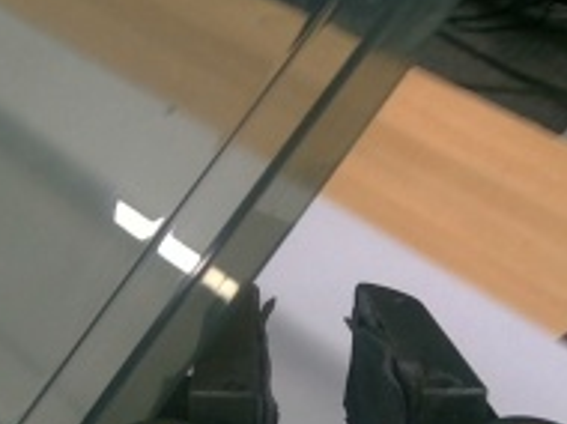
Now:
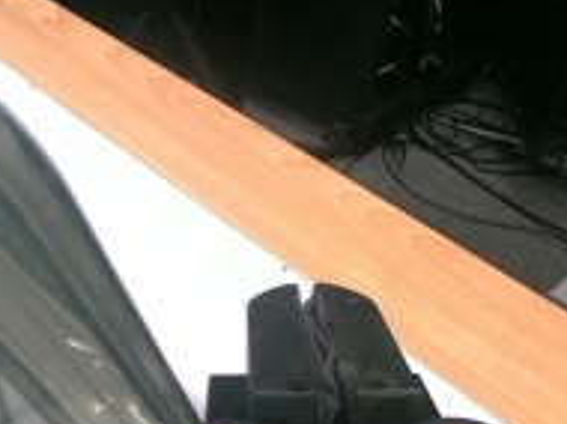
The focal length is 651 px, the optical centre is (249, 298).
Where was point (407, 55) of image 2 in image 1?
out of view
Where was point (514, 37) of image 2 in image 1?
out of view
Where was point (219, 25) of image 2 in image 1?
out of view
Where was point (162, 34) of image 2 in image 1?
out of view
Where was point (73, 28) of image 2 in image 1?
out of view
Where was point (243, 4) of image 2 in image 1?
out of view
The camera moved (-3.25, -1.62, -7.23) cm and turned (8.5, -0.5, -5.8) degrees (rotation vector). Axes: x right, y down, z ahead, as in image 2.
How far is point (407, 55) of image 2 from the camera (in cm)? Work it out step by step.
Same point in image 1: out of view, so can't triangulate
Depth ≈ 157.1 cm
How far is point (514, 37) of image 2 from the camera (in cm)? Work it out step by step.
Same point in image 1: out of view, so can't triangulate
Depth ≈ 161.8 cm
